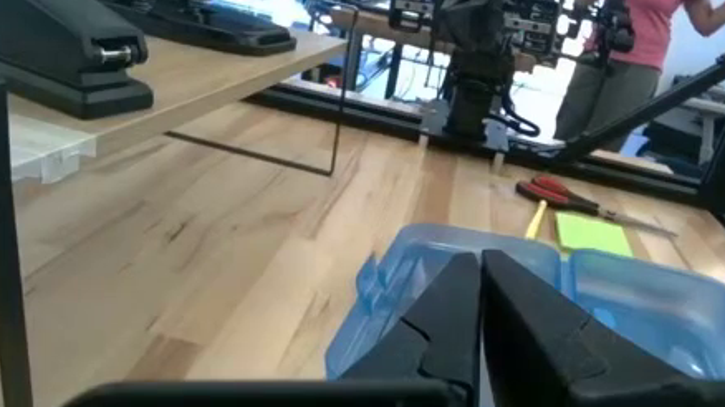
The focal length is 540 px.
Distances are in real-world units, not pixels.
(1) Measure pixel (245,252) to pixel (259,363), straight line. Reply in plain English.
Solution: As the crow flies, pixel (245,252) to pixel (259,363) is 125mm.
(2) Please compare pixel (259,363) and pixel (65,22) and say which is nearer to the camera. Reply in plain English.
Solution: Between pixel (65,22) and pixel (259,363), the nearer to the camera turns out to be pixel (65,22).
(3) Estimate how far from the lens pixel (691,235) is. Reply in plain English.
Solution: The camera is separated from pixel (691,235) by 625mm.
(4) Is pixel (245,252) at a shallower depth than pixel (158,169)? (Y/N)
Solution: Y
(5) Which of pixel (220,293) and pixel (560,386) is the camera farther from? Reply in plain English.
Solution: As for pixel (220,293) and pixel (560,386), the farther away is pixel (220,293).
